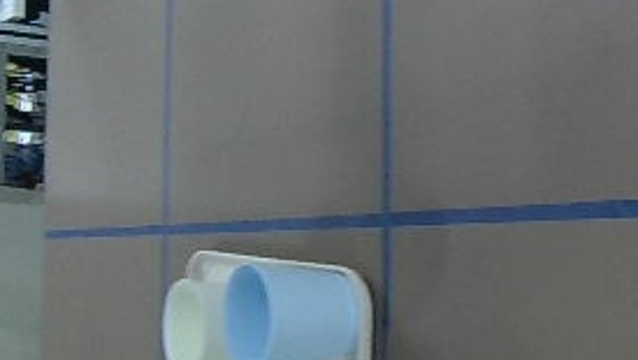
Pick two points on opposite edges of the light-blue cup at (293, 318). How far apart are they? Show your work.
Real size ≈ 9.6 cm
Edge pixels: (226, 318), (358, 318)
Apparent size = 358 − 226 = 132 px
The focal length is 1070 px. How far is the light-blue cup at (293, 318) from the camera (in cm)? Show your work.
Distance = focal length × real size ÷ apparent size = 1070 × 9.6 ÷ 132 = 77.8 cm
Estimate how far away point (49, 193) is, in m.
1.38
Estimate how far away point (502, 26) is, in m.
0.68
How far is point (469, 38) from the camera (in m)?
0.70
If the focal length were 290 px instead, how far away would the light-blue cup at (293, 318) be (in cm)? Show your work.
Distance = focal length × real size ÷ apparent size = 290 × 9.6 ÷ 132 = 21.1 cm
